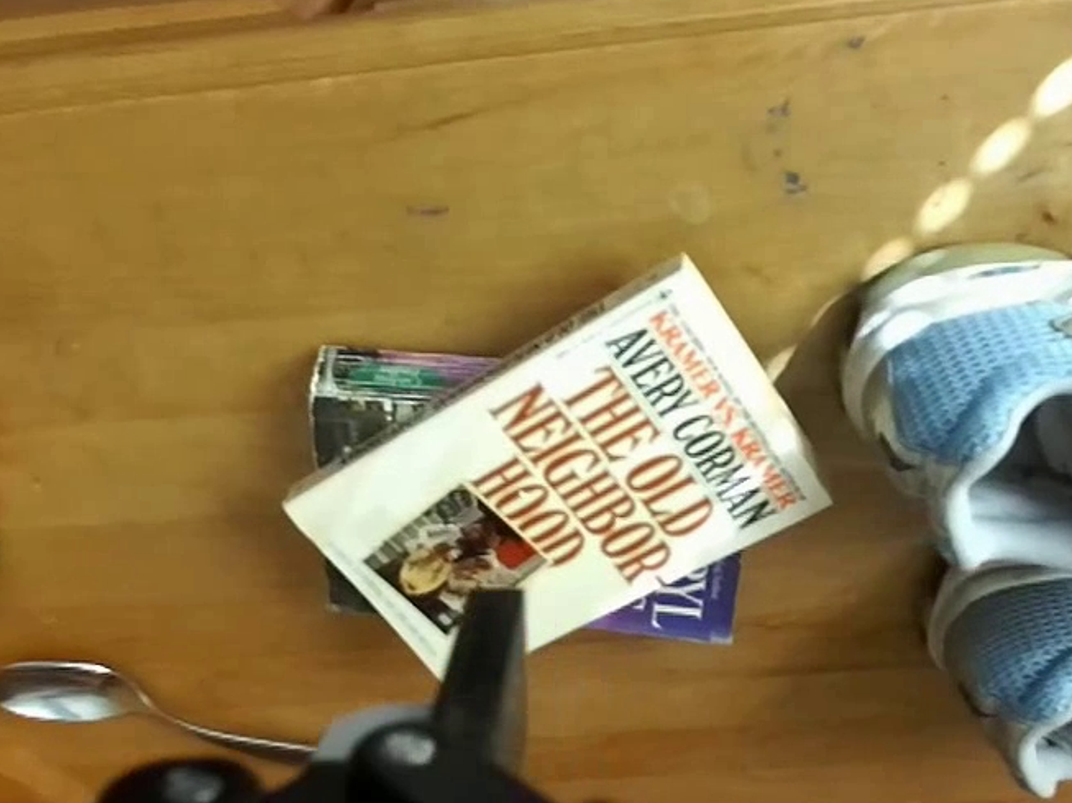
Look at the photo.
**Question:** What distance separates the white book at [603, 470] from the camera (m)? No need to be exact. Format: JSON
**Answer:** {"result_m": 0.44}

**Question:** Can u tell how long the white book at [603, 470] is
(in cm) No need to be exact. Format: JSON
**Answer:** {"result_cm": 18}

